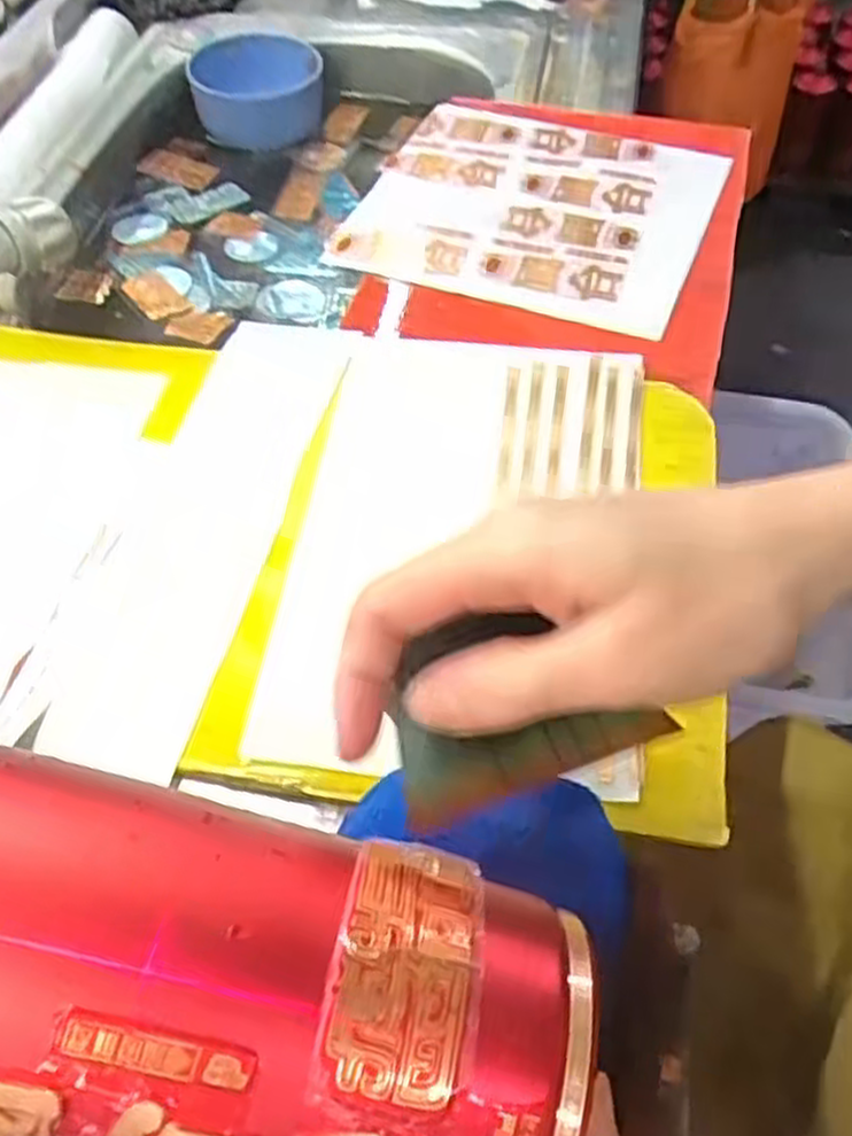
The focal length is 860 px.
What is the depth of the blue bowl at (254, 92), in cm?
74.1
